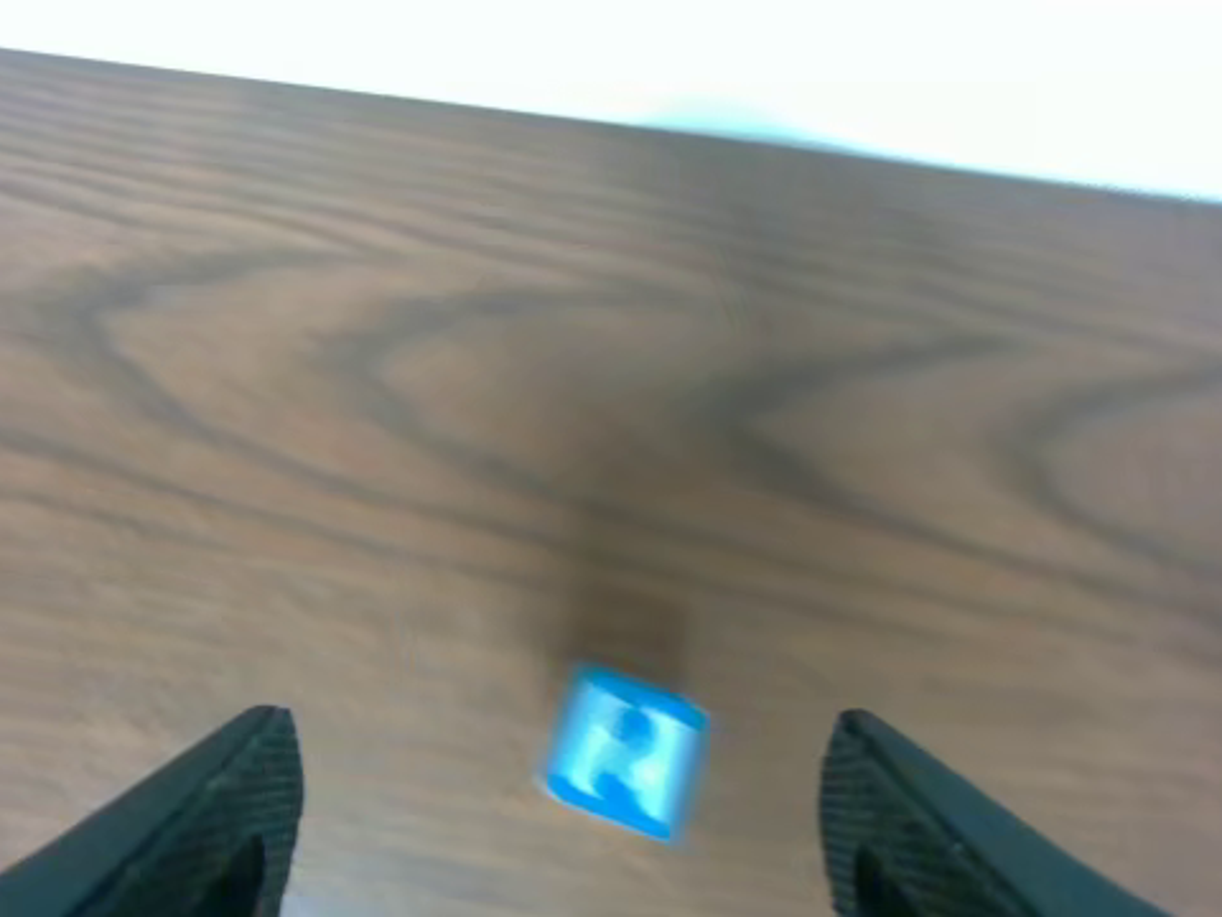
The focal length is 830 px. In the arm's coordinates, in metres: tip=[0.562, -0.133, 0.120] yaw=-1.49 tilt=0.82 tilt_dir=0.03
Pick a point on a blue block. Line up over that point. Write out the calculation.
Blue block: pixel (630, 742)
Going straight down, the gripper lands at: (518, 766)
Error right in the picture ≈ 0.024 m
Error up in the picture ≈ 0.005 m
Picture right, in the arm's axes = (cos(yaw), sin(yaw)) = (cos(-1.49), sin(-1.49)) = (0.081, -0.997)
Picture up, in the arm's axes = (-sin(yaw), cos(yaw)) = (0.997, 0.081)
Move = error right × picture right + error up × picture up = 0.024 × (0.081, -0.997) + 0.005 × (0.997, 0.081) = (0.007, -0.024) m
New position = tip + move = (0.562, -0.133) + (0.007, -0.024) = (0.569, -0.157) m
Length of the move = √(0.007² + (-0.024)²) = 0.025 m
Lined up before the move (within 0.02 m)? 0.025 ≥ 0.02, so no
